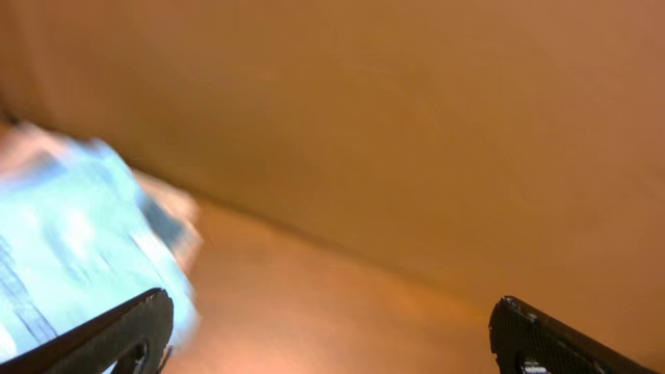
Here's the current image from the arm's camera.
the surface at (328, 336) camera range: 58 centimeters
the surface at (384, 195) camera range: 53 centimeters
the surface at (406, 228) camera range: 59 centimeters
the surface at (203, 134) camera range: 49 centimeters
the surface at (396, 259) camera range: 68 centimeters
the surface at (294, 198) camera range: 58 centimeters
